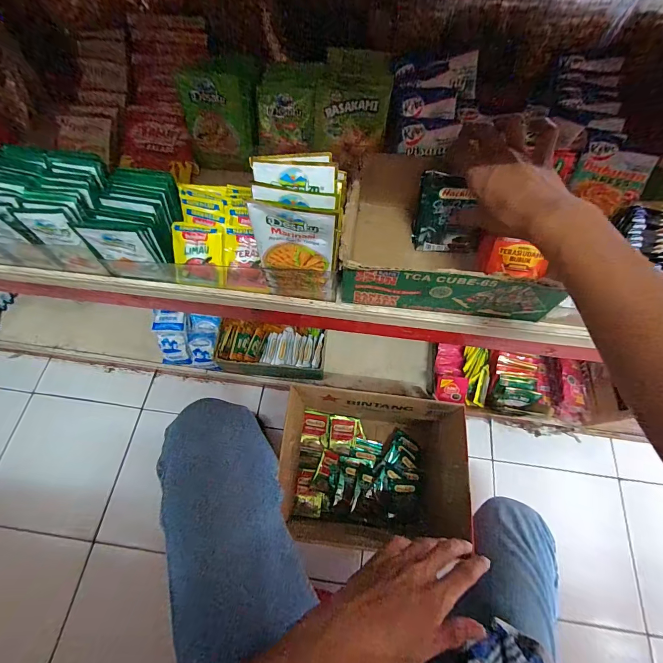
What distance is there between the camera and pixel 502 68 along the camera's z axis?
0.502 m

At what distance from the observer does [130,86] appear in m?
0.536

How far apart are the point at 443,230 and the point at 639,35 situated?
1.340 feet

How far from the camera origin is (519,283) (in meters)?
0.350

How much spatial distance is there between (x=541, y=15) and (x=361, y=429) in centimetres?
80.7

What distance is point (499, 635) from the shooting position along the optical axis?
39.4cm

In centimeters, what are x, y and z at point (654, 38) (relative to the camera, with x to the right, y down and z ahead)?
(45.5, -41.3, 46.8)

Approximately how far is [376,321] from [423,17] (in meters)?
0.447

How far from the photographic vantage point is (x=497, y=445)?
2.721 ft

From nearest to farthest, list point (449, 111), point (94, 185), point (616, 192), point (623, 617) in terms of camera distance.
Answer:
point (94, 185)
point (616, 192)
point (449, 111)
point (623, 617)

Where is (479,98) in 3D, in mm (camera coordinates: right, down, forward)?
(238, -375, 533)

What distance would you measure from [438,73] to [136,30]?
475mm

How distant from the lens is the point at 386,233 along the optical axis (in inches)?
18.75

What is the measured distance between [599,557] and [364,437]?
0.570 metres

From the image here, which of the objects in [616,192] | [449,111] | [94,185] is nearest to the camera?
[94,185]

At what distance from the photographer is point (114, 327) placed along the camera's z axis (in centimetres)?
105.3

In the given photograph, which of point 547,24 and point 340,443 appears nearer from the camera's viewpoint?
point 547,24

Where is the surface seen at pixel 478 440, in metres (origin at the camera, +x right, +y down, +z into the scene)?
(0.381, 0.283, 0.859)

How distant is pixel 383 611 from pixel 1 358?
120.9 cm

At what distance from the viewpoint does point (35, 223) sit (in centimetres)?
38.4

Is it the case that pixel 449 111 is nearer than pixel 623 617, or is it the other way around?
pixel 449 111

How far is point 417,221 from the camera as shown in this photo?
18.07 inches

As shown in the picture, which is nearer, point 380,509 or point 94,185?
point 94,185
